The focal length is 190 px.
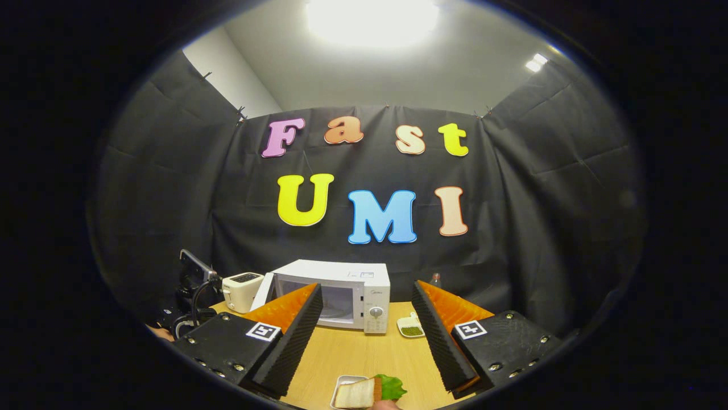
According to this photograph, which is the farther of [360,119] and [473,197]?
[360,119]

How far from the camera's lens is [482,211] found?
0.872 meters

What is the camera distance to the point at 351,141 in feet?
3.254

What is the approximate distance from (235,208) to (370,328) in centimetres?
101.5

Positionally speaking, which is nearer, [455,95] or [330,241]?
[330,241]

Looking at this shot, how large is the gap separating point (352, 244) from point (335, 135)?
2.359 ft

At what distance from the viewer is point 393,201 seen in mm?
922

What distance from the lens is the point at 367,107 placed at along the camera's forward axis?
3.454 feet

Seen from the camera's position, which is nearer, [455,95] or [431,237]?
[431,237]

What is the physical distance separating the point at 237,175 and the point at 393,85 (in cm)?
216.5

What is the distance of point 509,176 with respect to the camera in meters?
0.783

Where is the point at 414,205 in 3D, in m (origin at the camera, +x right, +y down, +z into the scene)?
(0.249, -0.019, 0.917)

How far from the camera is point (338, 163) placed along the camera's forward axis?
3.168ft

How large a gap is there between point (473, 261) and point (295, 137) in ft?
4.369

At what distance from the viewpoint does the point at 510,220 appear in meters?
0.764

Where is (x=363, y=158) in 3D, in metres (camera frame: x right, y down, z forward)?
(-0.017, -0.313, 0.969)

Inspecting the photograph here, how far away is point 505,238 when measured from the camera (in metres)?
0.777

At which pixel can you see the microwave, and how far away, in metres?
[341, 293], 0.587 metres

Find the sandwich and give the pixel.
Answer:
(364,392)
